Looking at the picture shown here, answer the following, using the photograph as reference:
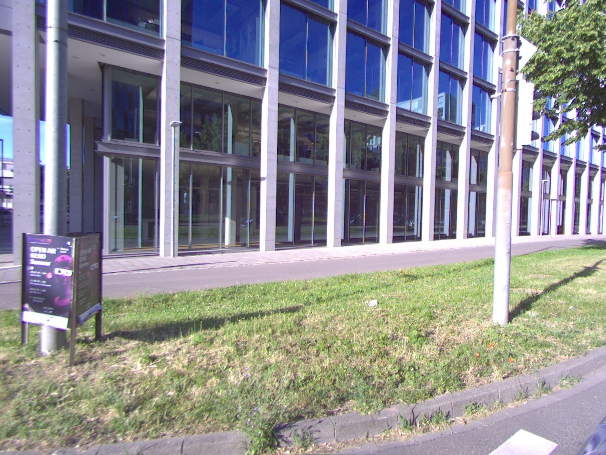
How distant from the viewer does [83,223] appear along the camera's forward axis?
2241 cm

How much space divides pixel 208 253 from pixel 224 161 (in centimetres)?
434

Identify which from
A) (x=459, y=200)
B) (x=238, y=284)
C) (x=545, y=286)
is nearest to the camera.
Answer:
(x=545, y=286)

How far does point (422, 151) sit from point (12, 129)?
77.7 feet

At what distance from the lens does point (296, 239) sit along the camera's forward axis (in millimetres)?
21180

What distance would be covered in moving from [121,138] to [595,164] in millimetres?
44898

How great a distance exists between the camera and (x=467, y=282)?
797cm

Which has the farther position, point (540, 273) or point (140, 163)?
point (140, 163)

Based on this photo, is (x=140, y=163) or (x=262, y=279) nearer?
(x=262, y=279)

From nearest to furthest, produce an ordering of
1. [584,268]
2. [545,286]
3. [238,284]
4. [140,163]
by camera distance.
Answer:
[545,286] < [238,284] < [584,268] < [140,163]

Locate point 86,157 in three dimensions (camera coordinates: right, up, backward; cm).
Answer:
(-1247, 391, -2240)

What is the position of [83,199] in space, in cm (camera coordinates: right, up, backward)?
(-1265, 156, -2241)

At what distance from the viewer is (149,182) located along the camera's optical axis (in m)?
16.7

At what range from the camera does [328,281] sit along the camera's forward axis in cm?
958

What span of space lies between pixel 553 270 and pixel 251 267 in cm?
853

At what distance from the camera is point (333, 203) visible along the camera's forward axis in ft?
59.7

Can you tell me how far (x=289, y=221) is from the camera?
21360 mm

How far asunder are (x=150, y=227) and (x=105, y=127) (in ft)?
14.4

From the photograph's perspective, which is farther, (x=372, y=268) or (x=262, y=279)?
(x=372, y=268)

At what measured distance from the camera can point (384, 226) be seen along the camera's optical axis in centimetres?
2040

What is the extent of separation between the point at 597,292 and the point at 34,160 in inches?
570

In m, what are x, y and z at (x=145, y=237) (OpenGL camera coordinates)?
(-6.82, -0.42, -16.69)

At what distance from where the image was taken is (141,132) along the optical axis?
16523 mm
